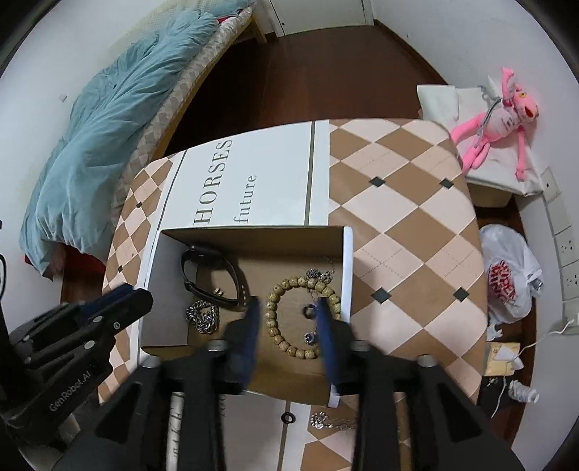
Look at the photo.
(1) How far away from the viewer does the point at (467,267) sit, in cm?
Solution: about 16.4 centimetres
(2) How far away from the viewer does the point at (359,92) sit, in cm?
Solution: about 86.3 centimetres
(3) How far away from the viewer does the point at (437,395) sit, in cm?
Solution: about 4.7 centimetres
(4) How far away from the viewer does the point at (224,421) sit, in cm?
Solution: about 18.3 centimetres
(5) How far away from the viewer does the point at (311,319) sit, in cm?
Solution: about 19.5 centimetres
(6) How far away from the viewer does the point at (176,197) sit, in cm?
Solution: about 30.4 centimetres
